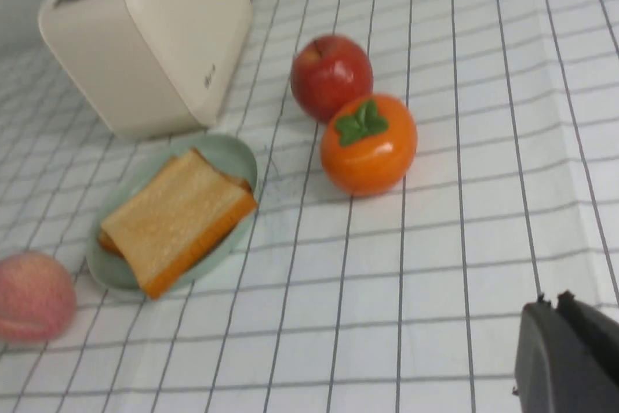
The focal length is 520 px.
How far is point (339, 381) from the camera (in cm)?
36.1
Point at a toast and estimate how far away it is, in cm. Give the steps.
Position in the image: (173, 222)
Edge pixels: (127, 262), (223, 174)
Size in the image = √((223 − 127)² + (262 − 174)²) = 130 px
Real size ≈ 11.3 cm
Depth = focal length × real size ÷ size in the image = 520 × 11.3 ÷ 130 = 45.2 cm
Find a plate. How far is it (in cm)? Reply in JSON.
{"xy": [227, 152], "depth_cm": 55.4}
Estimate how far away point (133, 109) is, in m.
0.575
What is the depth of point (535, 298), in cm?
34.9
